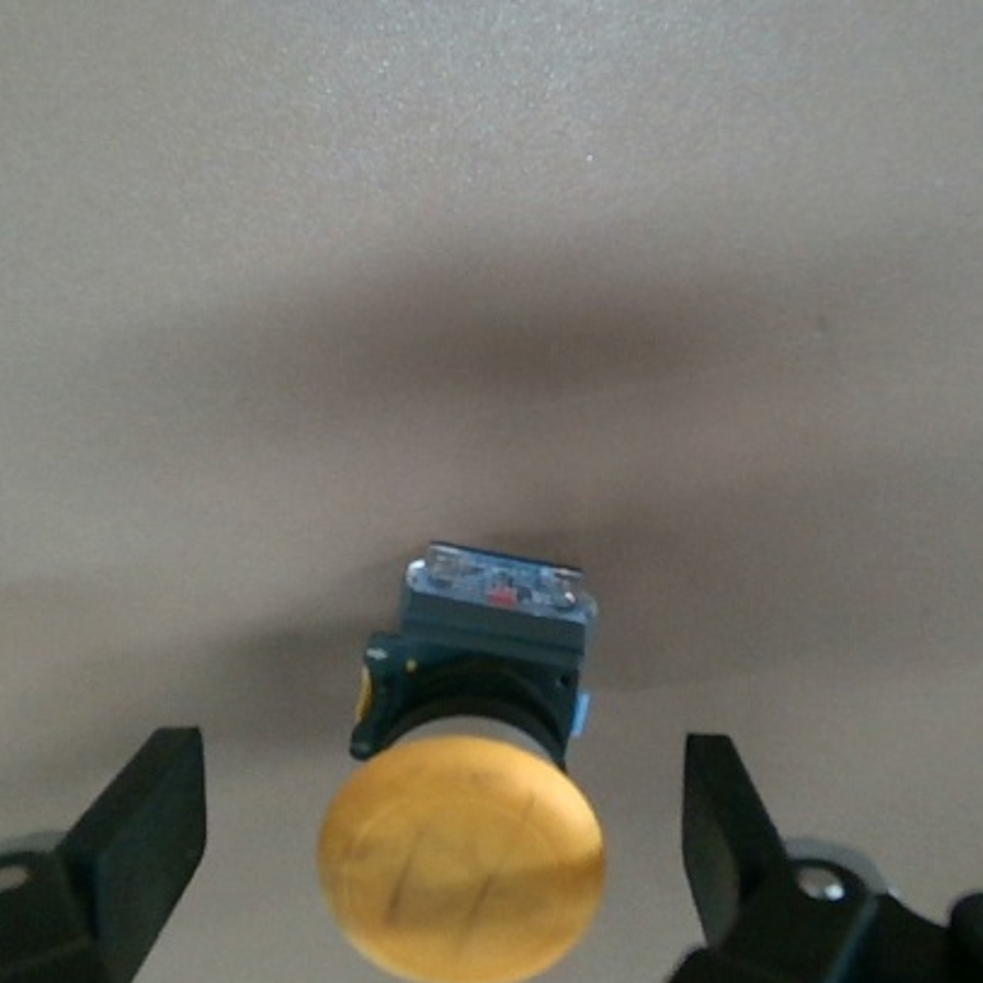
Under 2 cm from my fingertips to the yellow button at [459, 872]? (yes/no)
no
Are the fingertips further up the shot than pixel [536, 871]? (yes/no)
yes
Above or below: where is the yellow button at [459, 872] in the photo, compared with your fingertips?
below
